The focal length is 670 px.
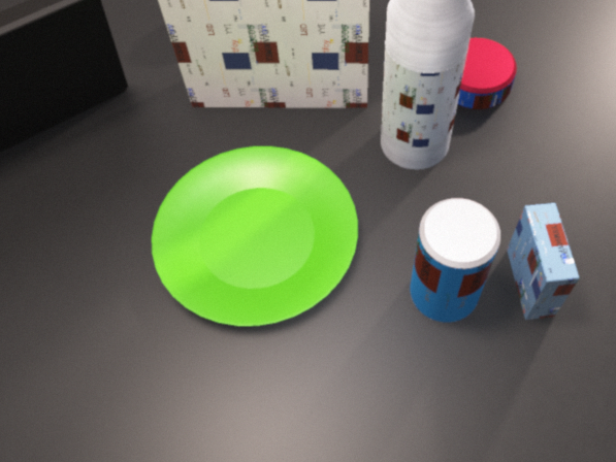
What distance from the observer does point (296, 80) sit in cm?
73.2

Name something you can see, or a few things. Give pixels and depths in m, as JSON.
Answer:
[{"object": "plate", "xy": [254, 235], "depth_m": 0.687}, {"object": "can", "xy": [486, 74], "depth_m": 0.735}, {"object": "bottle", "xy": [426, 45], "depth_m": 0.561}, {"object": "box", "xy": [542, 261], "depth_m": 0.563}]

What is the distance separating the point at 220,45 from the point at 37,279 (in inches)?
11.74

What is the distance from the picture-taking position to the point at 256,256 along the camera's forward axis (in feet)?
2.215

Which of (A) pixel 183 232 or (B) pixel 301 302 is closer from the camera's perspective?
(B) pixel 301 302

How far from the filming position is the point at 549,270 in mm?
559

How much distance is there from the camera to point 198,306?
63.8 cm

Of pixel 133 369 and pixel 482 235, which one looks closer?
pixel 482 235

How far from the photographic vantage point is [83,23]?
0.639 metres

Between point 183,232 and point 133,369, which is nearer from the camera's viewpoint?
point 133,369

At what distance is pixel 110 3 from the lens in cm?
87.7

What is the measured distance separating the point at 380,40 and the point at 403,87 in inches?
8.87

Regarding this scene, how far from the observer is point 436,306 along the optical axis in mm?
602

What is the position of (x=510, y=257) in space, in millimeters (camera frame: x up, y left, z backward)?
(-26, -200, -656)

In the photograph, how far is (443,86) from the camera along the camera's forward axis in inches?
23.91

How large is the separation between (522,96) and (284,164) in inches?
11.39

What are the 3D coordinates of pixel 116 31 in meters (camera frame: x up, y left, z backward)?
(0.251, 0.241, -0.851)

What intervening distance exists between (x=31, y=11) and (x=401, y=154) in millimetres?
514
